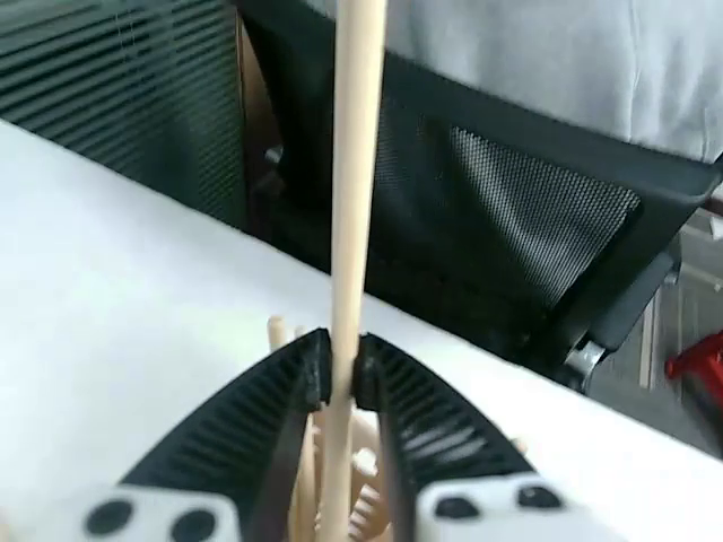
Can you tell if the surface at x=32, y=263 is more than 19 cm away from the camera?
Yep
From where the camera stands, is the surface at x=76, y=431 or the surface at x=188, y=227 closer?
That would be the surface at x=76, y=431.
I want to know how far the surface at x=122, y=315 is from the camera. Measure in centimetres.
40.6 cm, roughly.
The surface at x=623, y=506 or the surface at x=651, y=372, farther from camera?
That would be the surface at x=651, y=372.
Estimate how far from the lens the surface at x=146, y=379 is. Measure in centimetres.
About 36.6 cm.
